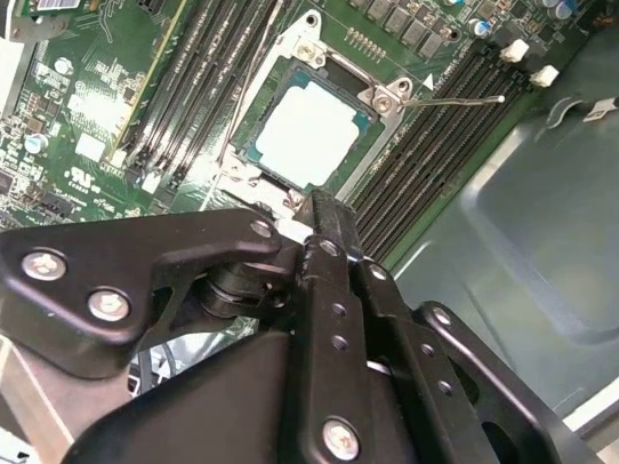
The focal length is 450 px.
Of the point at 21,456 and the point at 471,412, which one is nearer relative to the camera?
the point at 471,412

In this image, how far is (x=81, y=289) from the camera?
0.07 m

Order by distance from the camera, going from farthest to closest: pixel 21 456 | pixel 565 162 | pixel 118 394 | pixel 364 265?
pixel 21 456, pixel 565 162, pixel 364 265, pixel 118 394

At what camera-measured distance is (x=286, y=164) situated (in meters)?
0.24

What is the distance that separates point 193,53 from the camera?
0.22 metres

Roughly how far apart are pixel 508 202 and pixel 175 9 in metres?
0.19

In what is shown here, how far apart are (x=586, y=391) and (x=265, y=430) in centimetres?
11.4

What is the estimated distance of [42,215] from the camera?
0.854ft

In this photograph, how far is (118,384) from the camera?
6.7 cm

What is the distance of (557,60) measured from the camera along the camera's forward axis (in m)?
0.23

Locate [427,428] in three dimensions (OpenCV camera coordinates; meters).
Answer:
(0.020, 0.033, 0.075)

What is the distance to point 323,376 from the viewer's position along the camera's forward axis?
0.233ft

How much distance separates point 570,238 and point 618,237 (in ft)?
0.07

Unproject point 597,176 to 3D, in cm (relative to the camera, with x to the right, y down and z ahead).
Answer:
(11.8, -2.3, 18.8)

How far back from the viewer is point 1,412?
71 millimetres

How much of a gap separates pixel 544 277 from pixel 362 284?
102mm

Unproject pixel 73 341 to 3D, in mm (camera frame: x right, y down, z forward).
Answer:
(-33, 15, 62)

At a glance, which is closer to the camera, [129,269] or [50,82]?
[129,269]

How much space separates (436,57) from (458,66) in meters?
0.01

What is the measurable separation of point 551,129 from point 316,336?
0.668ft

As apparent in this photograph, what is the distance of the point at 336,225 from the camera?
14.8cm

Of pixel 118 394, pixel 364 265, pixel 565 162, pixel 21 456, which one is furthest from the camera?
pixel 21 456

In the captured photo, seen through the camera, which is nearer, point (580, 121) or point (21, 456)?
point (580, 121)
